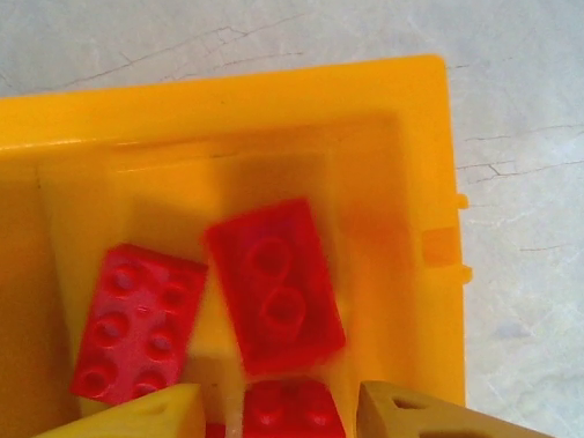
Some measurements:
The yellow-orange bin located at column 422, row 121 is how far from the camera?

Maybe 8.3 cm.

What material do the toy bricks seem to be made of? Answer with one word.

Plastic

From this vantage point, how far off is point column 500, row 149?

Maybe 16.3 cm.

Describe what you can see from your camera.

I'm looking down into a yellow-orange bin with several red toy bricks in it. One brick shows its studs, while another is lying upside down with its hollow underside showing. My gripper's fingers are at the bottom of the view, and the bin sits on a pale grey surface with thin dark cracks or veins.

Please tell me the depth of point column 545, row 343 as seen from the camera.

Around 17.0 cm.

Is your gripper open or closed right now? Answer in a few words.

It looks open.

